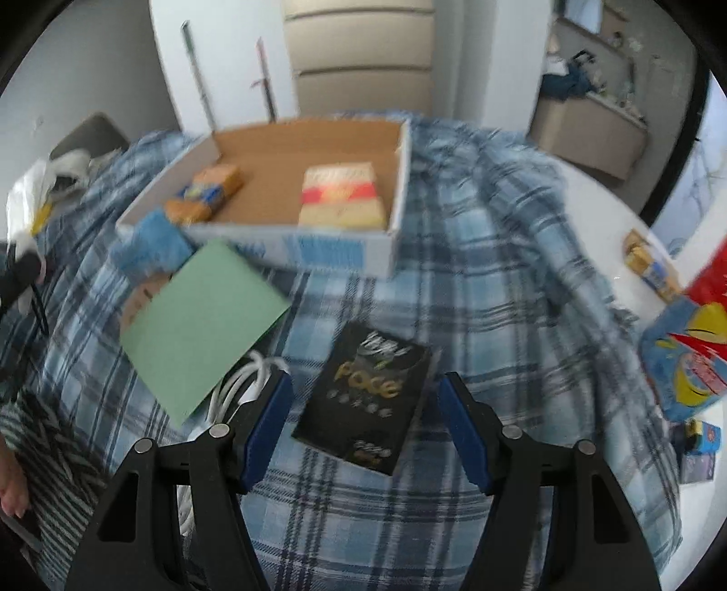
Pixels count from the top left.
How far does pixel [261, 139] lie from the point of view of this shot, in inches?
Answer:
10.7
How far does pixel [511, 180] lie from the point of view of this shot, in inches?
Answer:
7.2
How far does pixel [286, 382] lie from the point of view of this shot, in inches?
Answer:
4.2
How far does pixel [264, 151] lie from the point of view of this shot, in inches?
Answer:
11.1
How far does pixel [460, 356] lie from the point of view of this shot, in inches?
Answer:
5.8
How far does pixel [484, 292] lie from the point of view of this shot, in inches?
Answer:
6.6
